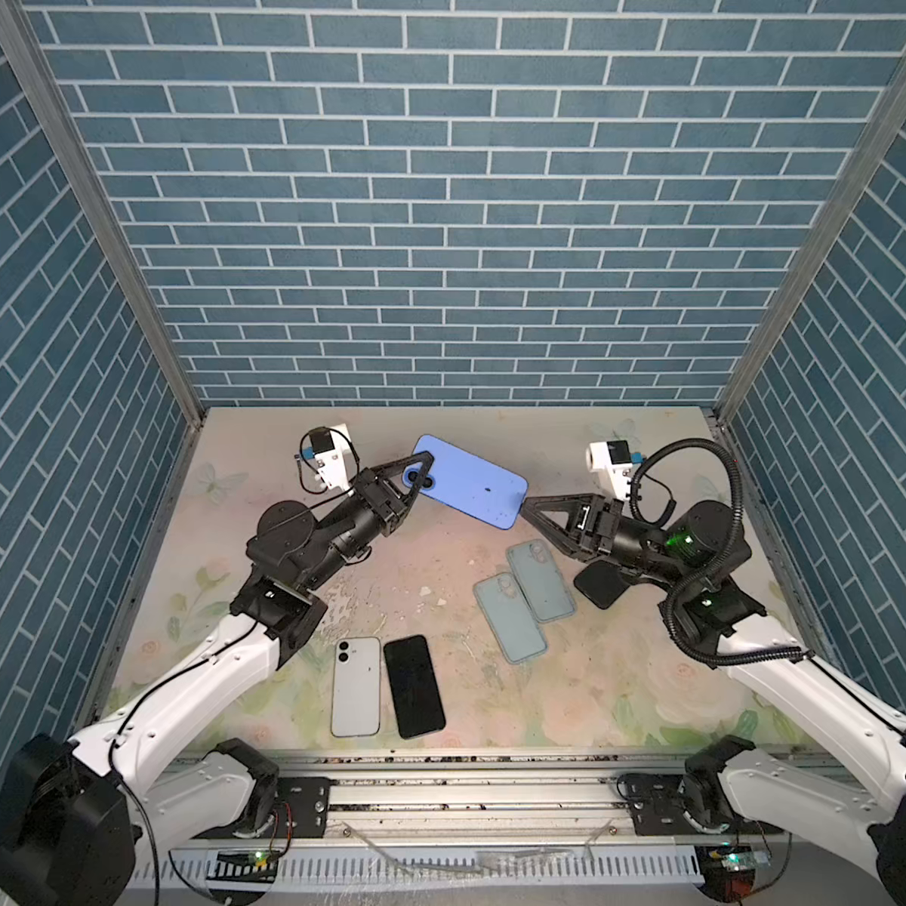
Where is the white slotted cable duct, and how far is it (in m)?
(480, 866), 0.715 m
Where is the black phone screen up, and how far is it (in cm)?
(409, 664), 89.3 cm
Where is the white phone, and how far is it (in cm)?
(356, 662), 88.4 cm
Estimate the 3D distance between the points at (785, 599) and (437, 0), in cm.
106.5
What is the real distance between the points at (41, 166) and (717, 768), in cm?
120.1
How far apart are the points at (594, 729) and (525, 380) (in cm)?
69.4
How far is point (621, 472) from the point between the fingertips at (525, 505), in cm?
12.5
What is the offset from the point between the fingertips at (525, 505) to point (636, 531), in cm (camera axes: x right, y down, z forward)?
12.0, 2.7, -3.4
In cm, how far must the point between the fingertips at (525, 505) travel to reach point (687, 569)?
18.6
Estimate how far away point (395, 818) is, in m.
0.746
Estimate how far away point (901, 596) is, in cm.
79.7
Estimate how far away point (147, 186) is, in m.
0.890
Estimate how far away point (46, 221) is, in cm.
80.4
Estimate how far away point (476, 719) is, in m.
0.833
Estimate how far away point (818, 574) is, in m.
0.985
